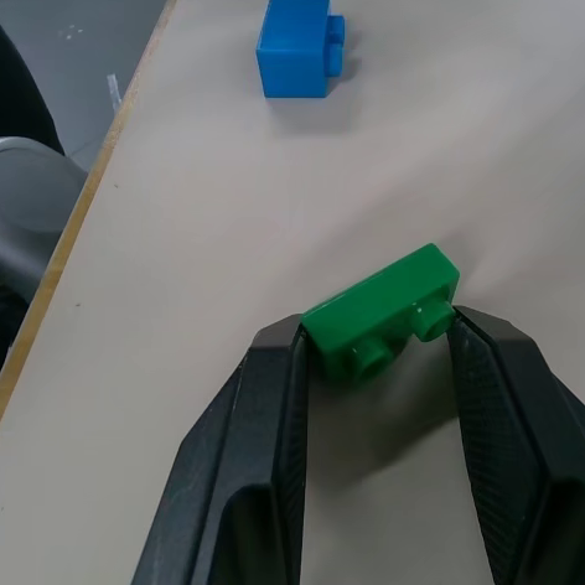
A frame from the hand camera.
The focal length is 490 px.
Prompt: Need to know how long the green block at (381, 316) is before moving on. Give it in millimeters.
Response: ~31 millimeters

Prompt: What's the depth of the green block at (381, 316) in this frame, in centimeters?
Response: ~8.9 centimeters

